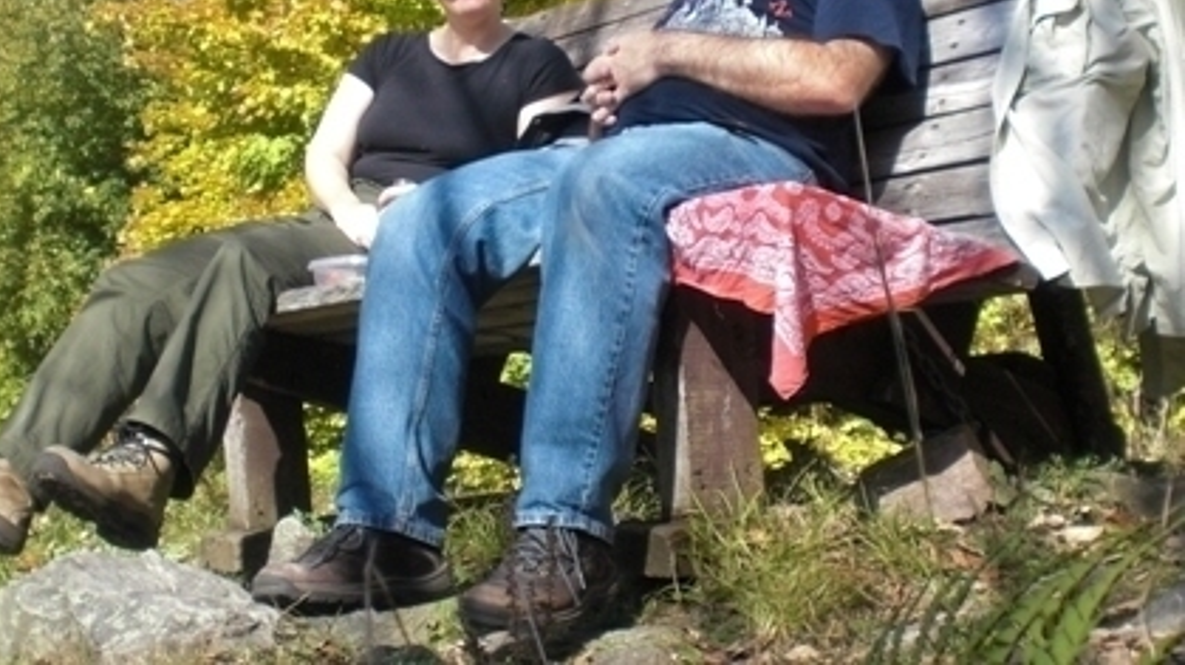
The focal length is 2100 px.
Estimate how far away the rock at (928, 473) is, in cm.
343.6
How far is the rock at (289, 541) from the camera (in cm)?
440.6
